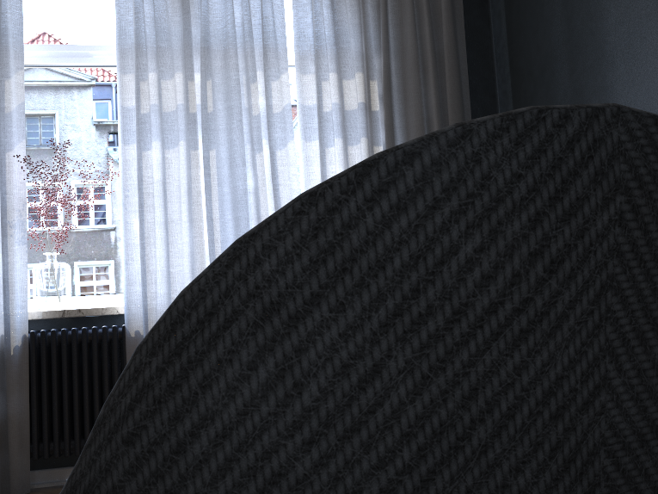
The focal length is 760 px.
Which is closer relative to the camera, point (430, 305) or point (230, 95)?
point (430, 305)

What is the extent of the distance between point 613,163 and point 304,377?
183mm

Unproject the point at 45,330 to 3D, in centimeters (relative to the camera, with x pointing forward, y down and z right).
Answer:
(366, 39, -134)

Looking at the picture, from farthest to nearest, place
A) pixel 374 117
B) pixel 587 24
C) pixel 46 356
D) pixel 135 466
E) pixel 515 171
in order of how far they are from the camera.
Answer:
pixel 374 117, pixel 46 356, pixel 587 24, pixel 135 466, pixel 515 171

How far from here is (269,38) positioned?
12.8 feet

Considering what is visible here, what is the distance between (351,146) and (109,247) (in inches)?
54.7

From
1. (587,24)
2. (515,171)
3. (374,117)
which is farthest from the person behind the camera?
(374,117)

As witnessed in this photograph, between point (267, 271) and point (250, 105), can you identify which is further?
point (250, 105)

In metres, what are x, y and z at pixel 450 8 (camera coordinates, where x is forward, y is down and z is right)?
(4.09, -1.29, 0.66)

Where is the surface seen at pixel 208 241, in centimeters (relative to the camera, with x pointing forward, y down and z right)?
(376, -3, -59)

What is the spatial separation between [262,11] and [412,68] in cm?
83

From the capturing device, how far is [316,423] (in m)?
0.36

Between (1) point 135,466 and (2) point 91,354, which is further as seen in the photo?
(2) point 91,354

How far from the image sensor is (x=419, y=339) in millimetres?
356

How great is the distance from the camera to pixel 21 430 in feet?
11.7

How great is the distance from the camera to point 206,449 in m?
0.37

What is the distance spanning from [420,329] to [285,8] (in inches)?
169

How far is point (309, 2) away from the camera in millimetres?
4012

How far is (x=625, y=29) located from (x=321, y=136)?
1556 millimetres

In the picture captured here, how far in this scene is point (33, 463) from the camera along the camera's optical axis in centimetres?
374

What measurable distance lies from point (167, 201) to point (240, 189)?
14.0 inches

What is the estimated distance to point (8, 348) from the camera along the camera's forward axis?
3.57 meters

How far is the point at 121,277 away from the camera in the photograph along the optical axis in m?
4.10
